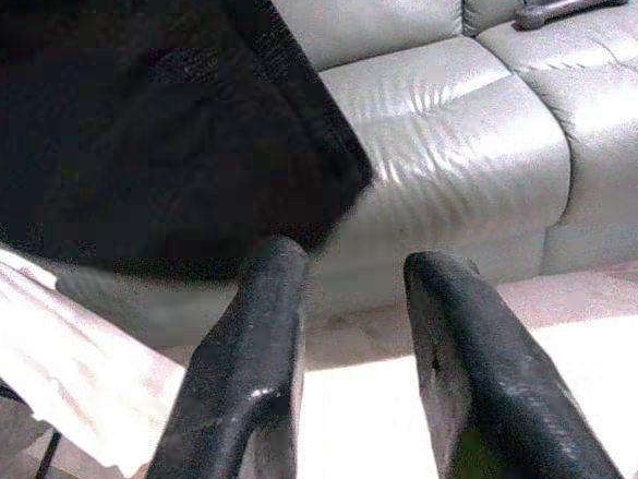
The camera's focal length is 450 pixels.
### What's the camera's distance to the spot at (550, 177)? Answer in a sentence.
Along the camera's viewing axis, the spot at (550, 177) is 662 millimeters out.

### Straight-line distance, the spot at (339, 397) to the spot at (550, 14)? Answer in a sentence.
The Euclidean distance from the spot at (339, 397) to the spot at (550, 14) measures 896 millimeters.

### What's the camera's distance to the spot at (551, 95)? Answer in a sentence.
Seen from the camera, the spot at (551, 95) lies at a depth of 696 millimeters.

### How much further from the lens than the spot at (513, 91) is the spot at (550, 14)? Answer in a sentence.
Depth-wise, the spot at (550, 14) exceeds the spot at (513, 91) by 169 millimeters.

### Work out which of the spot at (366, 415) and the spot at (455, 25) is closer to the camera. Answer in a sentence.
Of the spot at (366, 415) and the spot at (455, 25), the lower depth value goes to the spot at (366, 415).

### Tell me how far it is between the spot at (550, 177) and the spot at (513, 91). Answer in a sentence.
The spot at (550, 177) and the spot at (513, 91) are 172 millimeters apart.

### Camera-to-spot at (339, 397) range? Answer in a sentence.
From the viewpoint of this photo, the spot at (339, 397) is 871 millimeters away.

